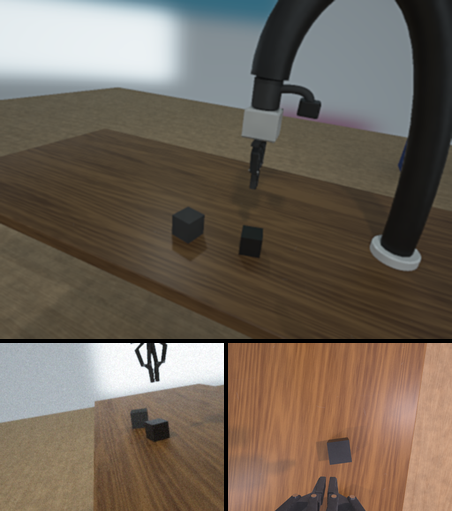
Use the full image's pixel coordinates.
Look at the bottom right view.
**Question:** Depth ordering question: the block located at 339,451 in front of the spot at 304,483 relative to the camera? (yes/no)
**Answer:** Yes.

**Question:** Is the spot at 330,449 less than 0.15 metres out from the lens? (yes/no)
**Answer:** No.

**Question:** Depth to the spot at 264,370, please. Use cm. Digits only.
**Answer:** 27.0

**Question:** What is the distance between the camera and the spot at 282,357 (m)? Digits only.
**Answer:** 0.270

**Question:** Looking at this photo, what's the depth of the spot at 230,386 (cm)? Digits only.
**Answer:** 27.1

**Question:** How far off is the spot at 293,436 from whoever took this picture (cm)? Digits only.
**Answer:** 27.6

